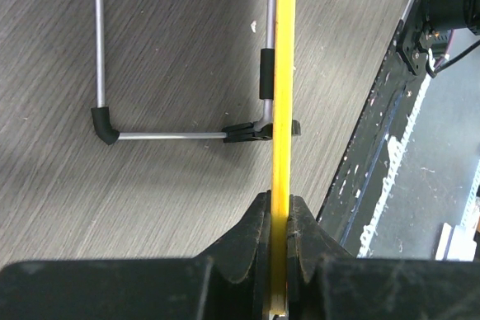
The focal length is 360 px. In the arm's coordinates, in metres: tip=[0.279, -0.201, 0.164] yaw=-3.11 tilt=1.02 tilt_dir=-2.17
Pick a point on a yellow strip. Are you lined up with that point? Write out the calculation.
Yellow strip: pixel (281, 179)
Spot straight below the gripper: (135, 165)
Error right in the picture ~ -0.022 m, after correcting for the viewing angle (in raw pixels, the point is right of the landing spot)
Error up in the picture ~ 0.016 m, after correcting for the viewing angle (in raw pixels, the point is below the landing spot)
Picture right, in the arm's axes = (cos(yaw), sin(yaw)) = (cos(-3.11), sin(-3.11)) = (-1.000, -0.032)
Picture up, in the arm's axes = (-sin(yaw), cos(yaw)) = (0.032, -1.000)
Move = error right * picture right + error up * picture up = -0.022 * (-1.000, -0.032) + 0.016 * (0.032, -1.000) = (0.023, -0.015) m
Target = tip + move = (0.279, -0.201) + (0.023, -0.015) = (0.302, -0.216) m
Length of the move = sqrt(0.023**2 + (-0.015)**2) = 0.027 m
Lined up (within 0.02 m)? 0.027 >= 0.02, so no
